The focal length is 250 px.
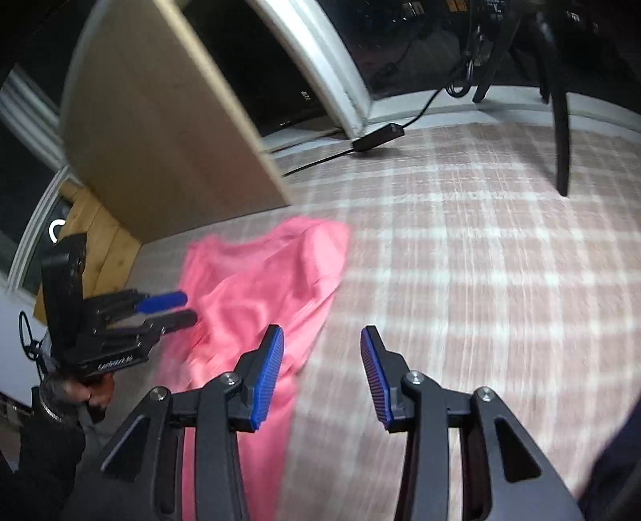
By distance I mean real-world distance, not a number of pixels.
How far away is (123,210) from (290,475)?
1.896 feet

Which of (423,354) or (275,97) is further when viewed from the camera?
(275,97)

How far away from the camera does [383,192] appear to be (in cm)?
23.9

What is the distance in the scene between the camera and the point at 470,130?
8.60 inches

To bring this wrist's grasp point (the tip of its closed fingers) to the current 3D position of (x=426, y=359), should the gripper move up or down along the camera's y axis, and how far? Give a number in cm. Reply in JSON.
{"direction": "down", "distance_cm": 2.8}

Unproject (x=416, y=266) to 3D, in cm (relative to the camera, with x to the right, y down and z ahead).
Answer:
(7.7, -0.2, 18.9)

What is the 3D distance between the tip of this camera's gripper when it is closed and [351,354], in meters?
0.066

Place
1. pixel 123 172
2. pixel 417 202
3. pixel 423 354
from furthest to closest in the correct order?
pixel 123 172 → pixel 417 202 → pixel 423 354

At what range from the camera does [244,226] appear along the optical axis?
0.326 metres

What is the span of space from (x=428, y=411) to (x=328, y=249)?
0.599ft

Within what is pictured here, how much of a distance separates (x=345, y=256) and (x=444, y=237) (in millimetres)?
90

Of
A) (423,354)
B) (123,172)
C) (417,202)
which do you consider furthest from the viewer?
(123,172)

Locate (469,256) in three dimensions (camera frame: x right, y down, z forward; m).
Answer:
(0.118, -0.009, 0.170)

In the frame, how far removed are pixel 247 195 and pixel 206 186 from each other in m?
0.066

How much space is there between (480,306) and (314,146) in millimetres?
308

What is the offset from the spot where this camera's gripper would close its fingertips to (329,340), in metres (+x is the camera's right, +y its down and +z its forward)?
(0.006, 0.022, 0.068)

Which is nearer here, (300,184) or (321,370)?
(321,370)

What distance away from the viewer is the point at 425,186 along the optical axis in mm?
217

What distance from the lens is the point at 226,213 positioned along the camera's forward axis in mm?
346

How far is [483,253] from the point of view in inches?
6.47

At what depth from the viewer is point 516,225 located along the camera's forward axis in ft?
0.514

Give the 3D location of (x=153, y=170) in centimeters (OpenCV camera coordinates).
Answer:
(-25.5, -14.9, 29.0)

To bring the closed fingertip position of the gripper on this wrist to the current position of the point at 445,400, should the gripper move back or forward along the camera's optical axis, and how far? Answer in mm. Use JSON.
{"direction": "back", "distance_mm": 65}

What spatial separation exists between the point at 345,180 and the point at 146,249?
55.4 cm

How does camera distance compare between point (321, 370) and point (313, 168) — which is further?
point (313, 168)

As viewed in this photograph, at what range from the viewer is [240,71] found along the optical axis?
0.981 ft

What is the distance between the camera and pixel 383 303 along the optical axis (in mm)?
190
